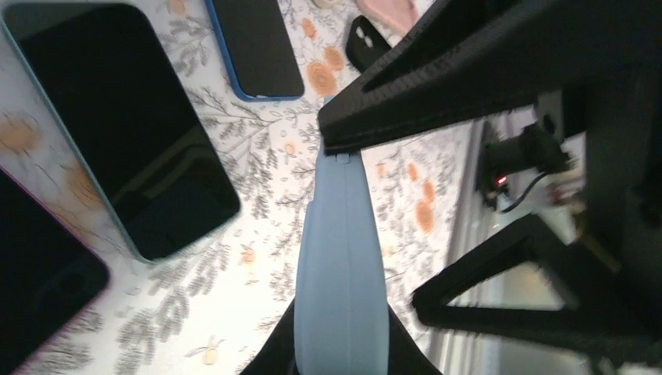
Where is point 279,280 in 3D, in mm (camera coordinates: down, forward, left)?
(67, 242, 38)

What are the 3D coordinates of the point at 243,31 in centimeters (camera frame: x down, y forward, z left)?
(-12.2, 26.5, 7.0)

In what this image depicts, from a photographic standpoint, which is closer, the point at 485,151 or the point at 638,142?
the point at 638,142

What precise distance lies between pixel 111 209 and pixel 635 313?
0.227 metres

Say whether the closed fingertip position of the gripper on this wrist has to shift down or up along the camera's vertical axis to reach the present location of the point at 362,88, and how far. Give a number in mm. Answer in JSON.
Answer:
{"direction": "up", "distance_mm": 62}

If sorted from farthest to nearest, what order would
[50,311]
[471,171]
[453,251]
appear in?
[471,171] → [453,251] → [50,311]

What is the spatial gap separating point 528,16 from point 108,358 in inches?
8.27

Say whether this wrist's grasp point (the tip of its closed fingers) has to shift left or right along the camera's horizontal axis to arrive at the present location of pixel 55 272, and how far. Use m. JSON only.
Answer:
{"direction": "left", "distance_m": 0.126}

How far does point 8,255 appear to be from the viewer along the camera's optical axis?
0.462 ft

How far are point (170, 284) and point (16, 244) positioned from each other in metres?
0.070

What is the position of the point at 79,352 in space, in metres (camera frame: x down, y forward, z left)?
(0.077, 0.154, 0.117)

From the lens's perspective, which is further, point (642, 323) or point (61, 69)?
point (61, 69)

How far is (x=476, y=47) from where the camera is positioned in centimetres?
7.0

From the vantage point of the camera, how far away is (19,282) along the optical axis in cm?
14.1

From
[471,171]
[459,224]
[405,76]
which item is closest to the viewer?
[405,76]

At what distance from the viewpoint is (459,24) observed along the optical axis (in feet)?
0.313

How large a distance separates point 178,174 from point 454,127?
1.550 feet

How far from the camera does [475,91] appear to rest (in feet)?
0.229

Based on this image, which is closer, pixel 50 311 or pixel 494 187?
pixel 50 311

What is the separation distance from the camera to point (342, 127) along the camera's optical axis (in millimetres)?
86

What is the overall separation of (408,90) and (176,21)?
0.221 metres

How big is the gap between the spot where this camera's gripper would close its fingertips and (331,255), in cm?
4.0

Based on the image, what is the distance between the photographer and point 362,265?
6.1 cm

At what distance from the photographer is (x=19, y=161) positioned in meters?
0.156

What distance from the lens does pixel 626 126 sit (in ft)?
0.327

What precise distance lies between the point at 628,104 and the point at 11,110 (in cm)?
24.6

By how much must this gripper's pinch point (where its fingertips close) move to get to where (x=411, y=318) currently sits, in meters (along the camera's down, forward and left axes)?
(0.099, 0.247, -0.078)
